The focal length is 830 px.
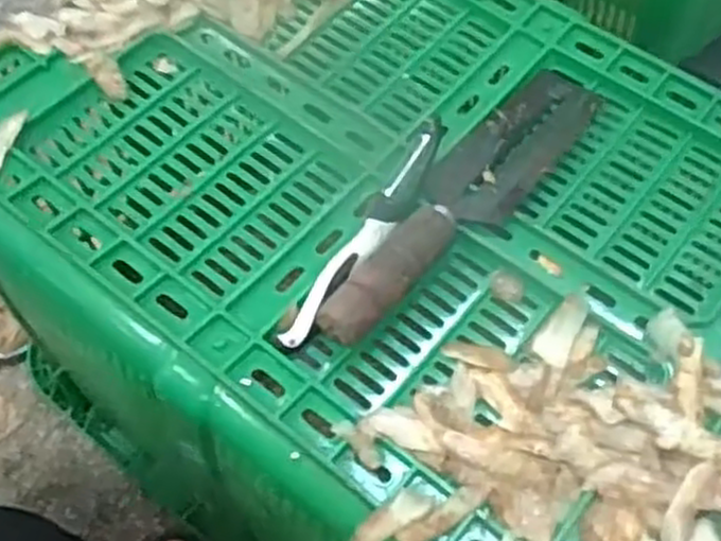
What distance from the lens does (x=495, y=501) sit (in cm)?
42.4

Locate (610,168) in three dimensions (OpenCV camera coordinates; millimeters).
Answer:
(163, -66, 522)

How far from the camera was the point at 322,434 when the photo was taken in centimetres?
44.7

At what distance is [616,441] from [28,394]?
628mm

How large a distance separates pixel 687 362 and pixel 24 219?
398mm

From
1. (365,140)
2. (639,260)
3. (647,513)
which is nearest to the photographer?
(647,513)

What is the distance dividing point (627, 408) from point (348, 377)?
155mm

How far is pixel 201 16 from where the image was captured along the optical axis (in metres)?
0.597

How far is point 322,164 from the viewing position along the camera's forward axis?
1.780ft

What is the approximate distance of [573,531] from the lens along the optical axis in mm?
410

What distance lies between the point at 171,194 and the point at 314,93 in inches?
4.58

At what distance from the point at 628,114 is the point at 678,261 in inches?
4.39

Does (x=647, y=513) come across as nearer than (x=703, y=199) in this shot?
Yes

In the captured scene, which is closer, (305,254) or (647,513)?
(647,513)

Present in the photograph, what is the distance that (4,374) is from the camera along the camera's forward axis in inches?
34.06

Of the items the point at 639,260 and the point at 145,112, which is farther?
the point at 145,112

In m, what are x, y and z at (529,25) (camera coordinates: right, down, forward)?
(0.120, -0.172, 0.574)

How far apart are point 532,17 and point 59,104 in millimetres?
325

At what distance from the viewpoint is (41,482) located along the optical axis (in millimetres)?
822

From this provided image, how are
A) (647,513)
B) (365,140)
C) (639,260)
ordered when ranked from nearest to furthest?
(647,513) → (639,260) → (365,140)

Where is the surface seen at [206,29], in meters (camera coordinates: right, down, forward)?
(-0.105, -0.168, 0.594)

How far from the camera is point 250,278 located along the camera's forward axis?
502mm

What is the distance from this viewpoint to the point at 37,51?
23.17 inches
